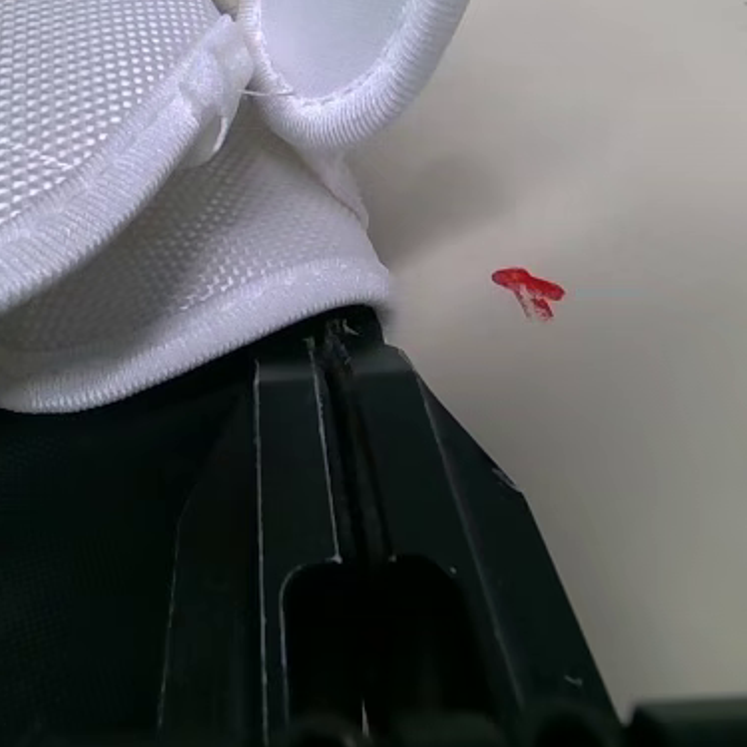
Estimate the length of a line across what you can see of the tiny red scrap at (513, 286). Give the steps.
Physical size ≈ 1.1 cm
Edge pixels: (492, 276), (551, 305)
Apparent size = √((551 - 492)² + (305 - 276)²) = 66 px
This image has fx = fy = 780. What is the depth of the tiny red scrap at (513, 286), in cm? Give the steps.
Depth = focal length × physical size / apparent size = 780 × 1.1 / 66 = 13.0 cm
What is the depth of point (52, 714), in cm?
7.4
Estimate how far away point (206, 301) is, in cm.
8.8
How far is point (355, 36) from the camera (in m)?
0.091
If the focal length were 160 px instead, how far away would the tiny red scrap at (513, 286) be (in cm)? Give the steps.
Depth = focal length × physical size / apparent size = 160 × 1.1 / 66 = 2.7 cm
